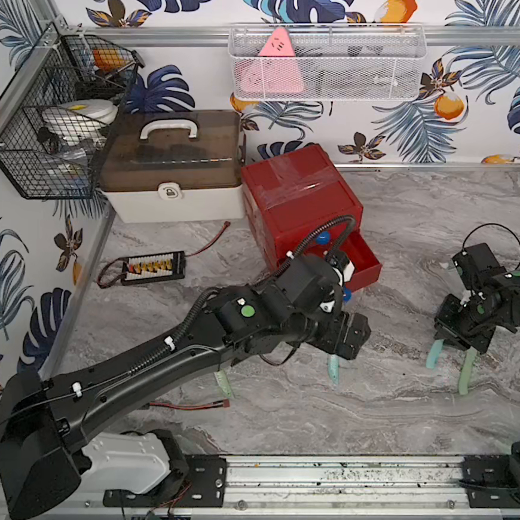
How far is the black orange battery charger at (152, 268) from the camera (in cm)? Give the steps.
Physical span ~ 14.2 cm
Edge pixels: (121, 271), (184, 264)
Apparent span = sqrt((184 - 121)**2 + (271 - 264)**2) = 63 px
Focal length ~ 450 px
Depth = focal length * physical span / apparent span = 450 * 14.2 / 63 = 101.4 cm
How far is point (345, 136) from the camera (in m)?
1.211
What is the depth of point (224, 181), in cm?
101.5
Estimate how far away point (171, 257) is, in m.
1.034
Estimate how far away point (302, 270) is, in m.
0.559
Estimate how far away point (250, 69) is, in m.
0.939
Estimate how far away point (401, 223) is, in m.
1.128
